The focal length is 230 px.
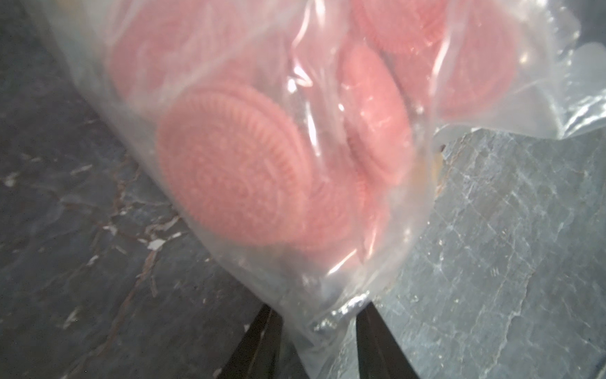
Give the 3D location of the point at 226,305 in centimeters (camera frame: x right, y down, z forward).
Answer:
(-3.0, 4.3, 9.6)

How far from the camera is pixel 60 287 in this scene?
85mm

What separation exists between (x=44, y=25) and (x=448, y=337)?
0.211 metres

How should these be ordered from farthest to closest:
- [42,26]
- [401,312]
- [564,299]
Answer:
1. [564,299]
2. [401,312]
3. [42,26]

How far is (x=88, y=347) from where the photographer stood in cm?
8.6

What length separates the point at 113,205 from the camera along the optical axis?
0.089 m

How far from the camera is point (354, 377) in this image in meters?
0.107

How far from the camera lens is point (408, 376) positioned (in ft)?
0.195

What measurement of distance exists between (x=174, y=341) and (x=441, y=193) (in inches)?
5.35

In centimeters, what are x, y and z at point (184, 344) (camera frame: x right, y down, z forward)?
(-4.4, 5.5, 9.3)

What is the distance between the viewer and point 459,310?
12.2 centimetres

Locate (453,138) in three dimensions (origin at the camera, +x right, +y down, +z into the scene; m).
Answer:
(0.084, -0.027, 0.124)

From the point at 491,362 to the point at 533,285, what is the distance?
1.99 inches

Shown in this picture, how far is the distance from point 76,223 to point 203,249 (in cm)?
4.2

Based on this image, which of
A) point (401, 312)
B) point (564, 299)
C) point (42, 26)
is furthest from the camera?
point (564, 299)

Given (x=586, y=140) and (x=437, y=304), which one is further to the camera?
(x=586, y=140)

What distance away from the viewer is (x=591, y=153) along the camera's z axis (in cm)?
15.1

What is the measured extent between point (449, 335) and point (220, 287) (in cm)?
11.7

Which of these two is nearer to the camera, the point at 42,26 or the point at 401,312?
the point at 42,26

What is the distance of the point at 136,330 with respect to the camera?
89 millimetres

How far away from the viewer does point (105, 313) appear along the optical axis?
87 mm

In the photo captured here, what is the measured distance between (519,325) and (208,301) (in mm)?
171

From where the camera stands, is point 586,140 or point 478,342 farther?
point 586,140
